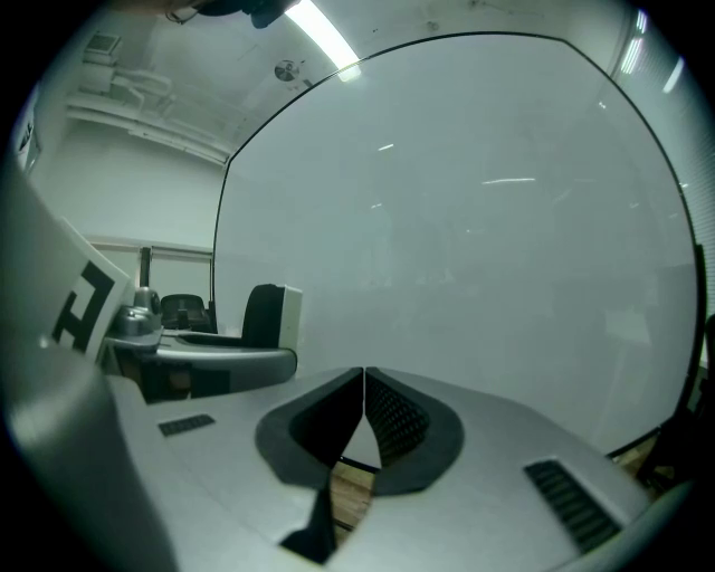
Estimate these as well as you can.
Are the camera and the surface at (467, 280) less than 10 centimetres apart? Yes or no? Answer: No
camera to the surface at (302, 335) distance pls
No need to be exact. Tell me briefly. Answer: Estimated at 25 centimetres.
Does the surface at (264, 267) appear deeper in the image than the surface at (263, 324)? Yes or no? Answer: Yes
Depth to the surface at (289, 192), please. No need to be exact. Tell me briefly. Answer: Somewhere near 28 centimetres.
Tell me how far into the scene the surface at (302, 219) sits, measured from the camera. No need to be exact. Answer in a sentence. Answer: I'd estimate 26 centimetres.
What's the camera depth reading for the surface at (289, 216)? No need to be exact. Tell me briefly. Answer: Close to 27 centimetres.
Straight-line distance, the surface at (289, 192) to the surface at (264, 267)? No need to be exact. Answer in a sentence. Answer: I'd say 15 centimetres.
